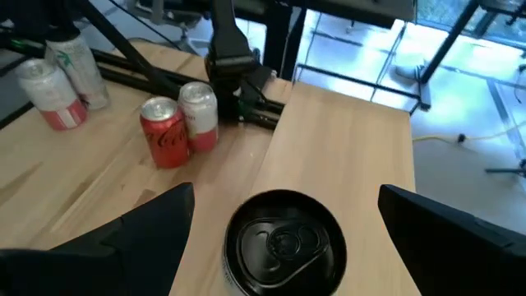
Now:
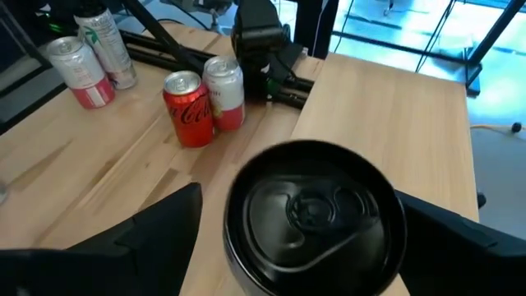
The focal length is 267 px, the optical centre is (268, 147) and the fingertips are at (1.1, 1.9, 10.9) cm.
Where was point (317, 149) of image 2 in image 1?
[288, 196]
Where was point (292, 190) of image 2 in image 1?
[269, 229]
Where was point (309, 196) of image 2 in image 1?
[282, 233]
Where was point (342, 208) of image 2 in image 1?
[304, 241]
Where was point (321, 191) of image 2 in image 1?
[290, 229]
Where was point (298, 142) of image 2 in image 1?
[274, 191]
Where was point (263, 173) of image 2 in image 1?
[249, 216]
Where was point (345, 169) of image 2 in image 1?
[308, 214]
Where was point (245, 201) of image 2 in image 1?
[237, 238]
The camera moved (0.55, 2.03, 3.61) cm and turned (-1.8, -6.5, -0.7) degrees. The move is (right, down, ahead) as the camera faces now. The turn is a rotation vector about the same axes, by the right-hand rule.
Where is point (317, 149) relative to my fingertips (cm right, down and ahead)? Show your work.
In image 1: (288, 196)
Lens distortion: small
With the camera's turn undone = (288, 196) rotated by (1.8, 6.5, 0.7) degrees = (318, 188)
Disparity in y = 188 - 149 = 39 px
Pixels from centre = 188 - 147 = 41 px
Depth = (focal length × move down - pixels from centre × move ahead) / disparity = (267 × 2.03 - 41 × 3.61) / 39 = (542.01 - 148.01) / 39 = 394 / 39 = 10.1 cm
Right of the camera = (x - centre x) × depth / focal length = (317 - 268) × 10.1 / 267 = 1.9 cm
Down from the camera = (y - centre y) × depth / focal length = (149 - 147) × 10.1 / 267 = 0.1 cm
Offset = (right, down, depth) - fingertips = (1.9, 0.1, 10.1) - (1.1, 1.9, 10.9) = (0.8, -1.8, -0.8) cm
Between the fingers? no
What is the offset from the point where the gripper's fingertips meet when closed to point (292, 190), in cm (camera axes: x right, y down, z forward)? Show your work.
In image 1: (269, 229)
Lens distortion: small
With the camera's turn undone = (269, 229) rotated by (1.8, 6.5, 0.7) degrees = (298, 221)
Disparity in y = 221 - 190 = 31 px
Pixels from centre = 221 - 147 = 74 px
Depth = (focal length × move down - pixels from centre × move ahead) / disparity = (267 × 2.03 - 74 × 3.61) / 31 = (542.01 - 267.14) / 31 = 274.87 / 31 = 8.9 cm
Right of the camera = (x - centre x) × depth / focal length = (292 - 268) × 8.9 / 267 = 0.8 cm
Down from the camera = (y - centre y) × depth / focal length = (190 - 147) × 8.9 / 267 = 1.4 cm
Offset = (right, down, depth) - fingertips = (0.8, 1.4, 8.9) - (1.1, 1.9, 10.9) = (-0.3, -0.5, -2.0) cm
Between the fingers? maybe
